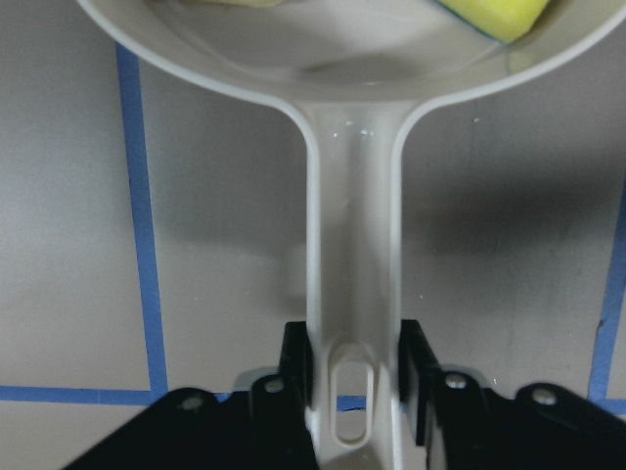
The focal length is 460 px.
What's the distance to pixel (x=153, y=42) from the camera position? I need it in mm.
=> approximately 163 millimeters
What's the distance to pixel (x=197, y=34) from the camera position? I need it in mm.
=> approximately 192 millimeters
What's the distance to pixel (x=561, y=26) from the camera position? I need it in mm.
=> approximately 165 millimeters
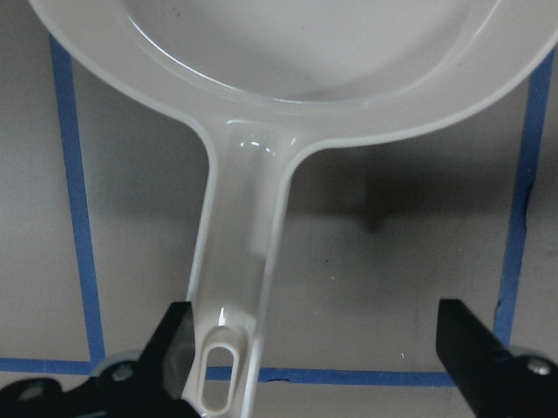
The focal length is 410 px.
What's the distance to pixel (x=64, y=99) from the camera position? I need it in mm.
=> approximately 210 millimeters
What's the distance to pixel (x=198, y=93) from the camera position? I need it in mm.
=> approximately 192 millimeters
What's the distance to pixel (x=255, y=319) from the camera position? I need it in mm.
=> approximately 173 millimeters
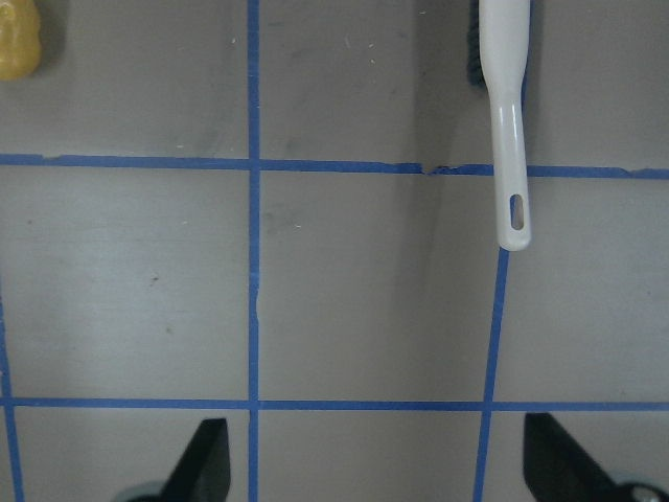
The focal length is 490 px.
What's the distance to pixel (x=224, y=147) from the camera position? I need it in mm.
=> approximately 439 millimeters
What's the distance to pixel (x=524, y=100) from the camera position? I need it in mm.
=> approximately 437 millimeters
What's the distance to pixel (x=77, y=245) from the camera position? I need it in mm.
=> approximately 454 millimeters
